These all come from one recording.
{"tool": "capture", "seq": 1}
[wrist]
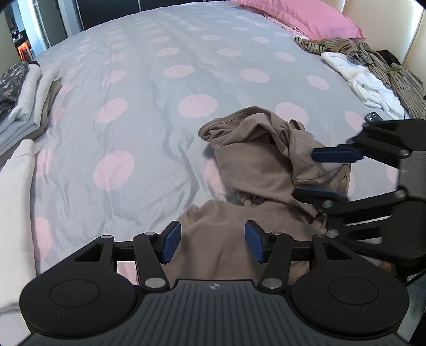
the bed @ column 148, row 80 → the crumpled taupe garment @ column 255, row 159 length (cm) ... 34.1
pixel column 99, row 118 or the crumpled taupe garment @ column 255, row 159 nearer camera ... crumpled taupe garment @ column 255, row 159
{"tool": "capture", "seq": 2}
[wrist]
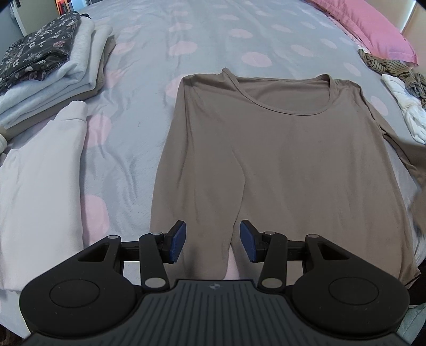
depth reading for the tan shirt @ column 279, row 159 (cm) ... 27.8
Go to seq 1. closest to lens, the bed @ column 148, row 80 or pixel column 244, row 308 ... pixel column 244, row 308
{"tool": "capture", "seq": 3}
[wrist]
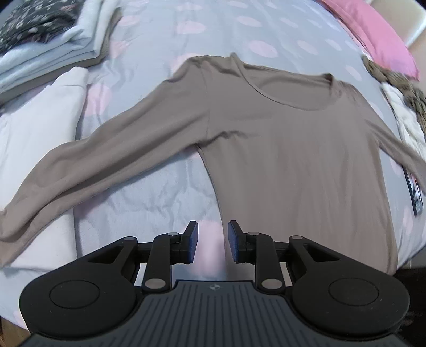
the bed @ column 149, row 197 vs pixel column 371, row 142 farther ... pixel column 371, row 142
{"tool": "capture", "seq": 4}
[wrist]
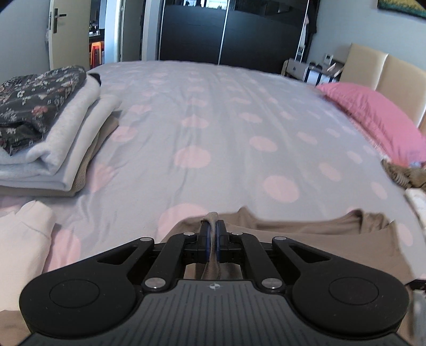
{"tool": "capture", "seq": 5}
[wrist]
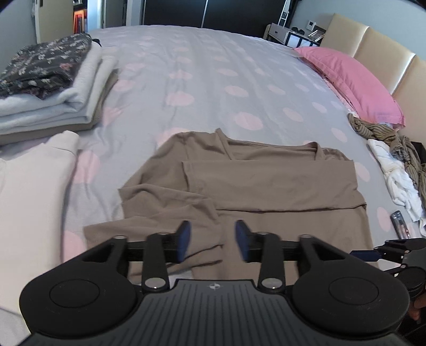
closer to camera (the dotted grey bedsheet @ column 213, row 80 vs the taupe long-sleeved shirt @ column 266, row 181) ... taupe long-sleeved shirt
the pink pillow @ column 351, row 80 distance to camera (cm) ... 76.4
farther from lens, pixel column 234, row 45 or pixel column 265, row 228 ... pixel column 234, row 45
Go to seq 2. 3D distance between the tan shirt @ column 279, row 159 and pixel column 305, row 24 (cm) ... 70.6
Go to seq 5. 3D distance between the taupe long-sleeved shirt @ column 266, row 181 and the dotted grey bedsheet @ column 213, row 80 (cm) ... 39.4
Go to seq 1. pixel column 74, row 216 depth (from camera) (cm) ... 23.3
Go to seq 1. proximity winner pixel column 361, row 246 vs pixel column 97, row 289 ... pixel column 97, row 289
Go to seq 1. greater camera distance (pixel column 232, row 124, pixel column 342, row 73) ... pixel column 342, row 73
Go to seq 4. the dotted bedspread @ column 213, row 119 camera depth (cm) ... 51.3
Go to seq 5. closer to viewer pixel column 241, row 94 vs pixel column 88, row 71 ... pixel column 88, row 71
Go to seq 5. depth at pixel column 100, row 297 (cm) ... 4.7
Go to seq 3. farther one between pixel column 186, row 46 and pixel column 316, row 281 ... pixel column 186, row 46
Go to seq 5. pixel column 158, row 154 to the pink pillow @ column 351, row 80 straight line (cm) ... 104.8
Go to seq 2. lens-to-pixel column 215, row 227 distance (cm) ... 23.7
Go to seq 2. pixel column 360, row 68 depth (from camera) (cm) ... 44.5
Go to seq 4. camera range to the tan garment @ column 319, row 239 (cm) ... 25.3
